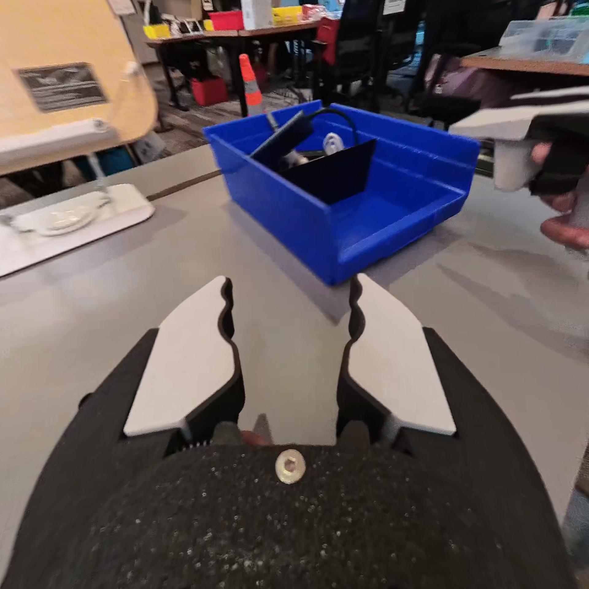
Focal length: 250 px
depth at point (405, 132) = 32 centimetres
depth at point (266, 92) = 399 centimetres
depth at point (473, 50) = 130 centimetres
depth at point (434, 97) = 154 centimetres
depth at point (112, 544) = 4 centimetres
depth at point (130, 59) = 30 centimetres
